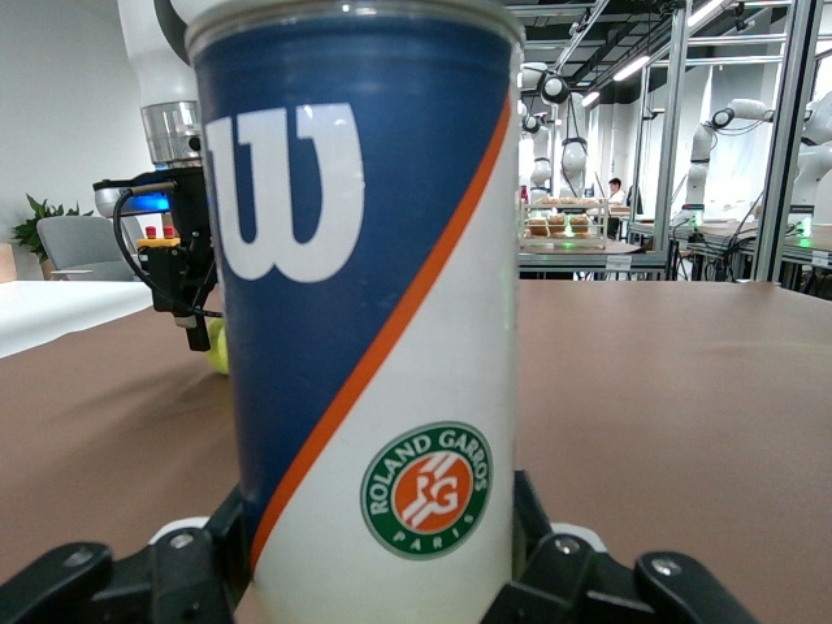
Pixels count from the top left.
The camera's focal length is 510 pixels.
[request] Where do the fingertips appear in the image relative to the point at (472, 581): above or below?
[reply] above
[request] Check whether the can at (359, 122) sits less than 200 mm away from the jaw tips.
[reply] yes
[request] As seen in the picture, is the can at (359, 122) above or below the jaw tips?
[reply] above
